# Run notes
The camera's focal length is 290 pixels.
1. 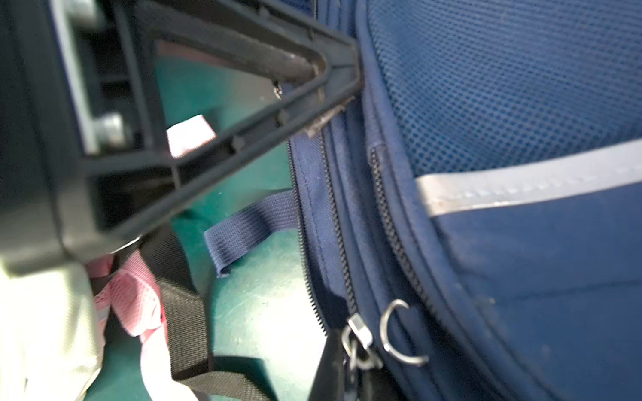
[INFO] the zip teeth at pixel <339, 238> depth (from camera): 10.1 cm
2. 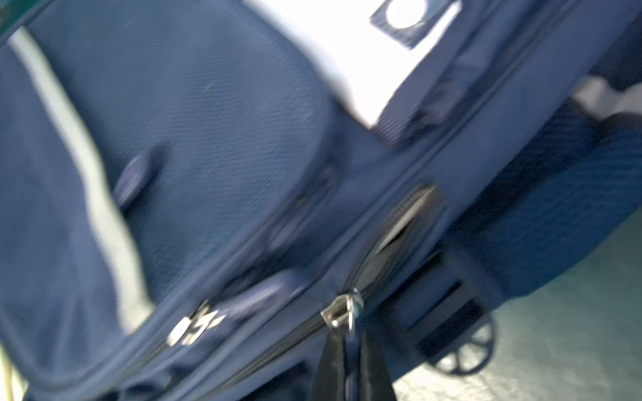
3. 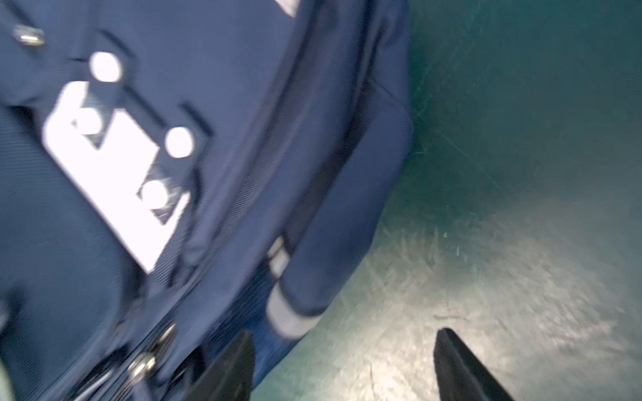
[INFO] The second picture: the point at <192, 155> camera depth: 11.0 cm
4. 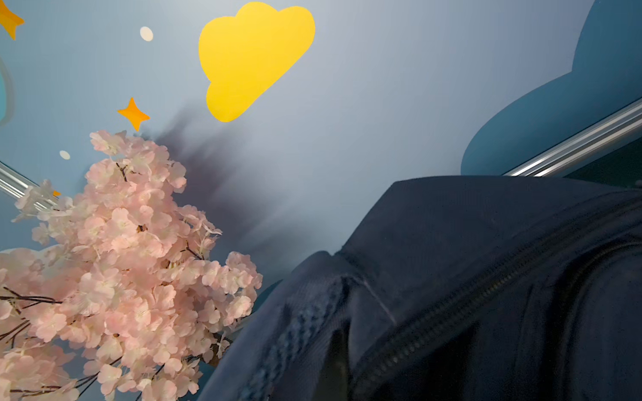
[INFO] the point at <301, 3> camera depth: 40.5 cm
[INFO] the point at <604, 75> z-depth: 42.0 cm
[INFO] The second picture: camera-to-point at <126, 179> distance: 11.5 cm
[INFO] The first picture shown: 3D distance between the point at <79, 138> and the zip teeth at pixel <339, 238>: 7.3 cm
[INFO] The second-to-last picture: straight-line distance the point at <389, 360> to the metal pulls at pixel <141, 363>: 13.4 cm
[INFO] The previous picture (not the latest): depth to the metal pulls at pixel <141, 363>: 16.5 cm
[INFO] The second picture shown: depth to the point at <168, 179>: 11.1 cm
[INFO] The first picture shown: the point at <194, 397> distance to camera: 22.2 cm
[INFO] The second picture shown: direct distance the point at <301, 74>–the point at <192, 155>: 4.9 cm
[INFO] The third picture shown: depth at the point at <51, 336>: 18.1 cm
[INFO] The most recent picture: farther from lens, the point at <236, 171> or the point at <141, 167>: The point at <236, 171>
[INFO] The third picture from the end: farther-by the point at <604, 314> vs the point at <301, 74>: 2.9 cm
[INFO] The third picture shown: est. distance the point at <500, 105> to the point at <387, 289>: 9.7 cm
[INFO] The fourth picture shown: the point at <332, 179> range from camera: 55.7 cm
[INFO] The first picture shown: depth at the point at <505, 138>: 7.4 cm
